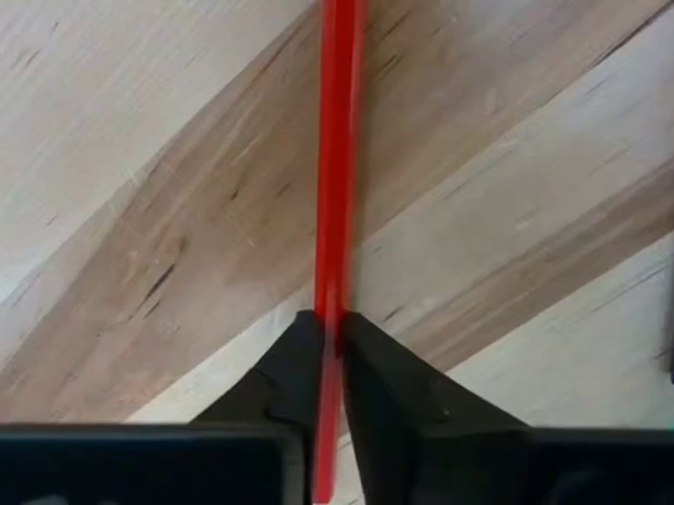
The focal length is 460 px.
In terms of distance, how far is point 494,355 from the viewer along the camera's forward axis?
0.388 feet

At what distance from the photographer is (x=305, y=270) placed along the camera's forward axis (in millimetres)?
103

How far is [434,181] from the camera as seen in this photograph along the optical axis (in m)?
0.097

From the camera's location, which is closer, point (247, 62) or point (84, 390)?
point (247, 62)

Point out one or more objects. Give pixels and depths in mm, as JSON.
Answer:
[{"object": "red pencil", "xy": [334, 167], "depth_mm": 92}]

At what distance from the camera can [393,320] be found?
0.111 meters

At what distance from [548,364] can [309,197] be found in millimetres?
76

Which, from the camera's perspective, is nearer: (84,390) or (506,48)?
(506,48)

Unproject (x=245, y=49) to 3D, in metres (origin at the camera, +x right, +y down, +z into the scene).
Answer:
(-0.017, -0.037, 0.083)

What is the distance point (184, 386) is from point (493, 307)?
0.080 meters

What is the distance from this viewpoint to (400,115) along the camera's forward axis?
0.091m

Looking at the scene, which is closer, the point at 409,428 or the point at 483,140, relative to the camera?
the point at 409,428

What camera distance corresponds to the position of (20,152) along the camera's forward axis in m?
0.087

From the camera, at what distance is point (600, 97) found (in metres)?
0.093

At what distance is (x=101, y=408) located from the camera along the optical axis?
11.6cm

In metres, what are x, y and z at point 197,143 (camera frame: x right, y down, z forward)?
(-0.028, -0.022, 0.089)

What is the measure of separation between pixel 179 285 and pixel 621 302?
10.5 cm

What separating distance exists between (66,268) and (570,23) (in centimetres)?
11.4
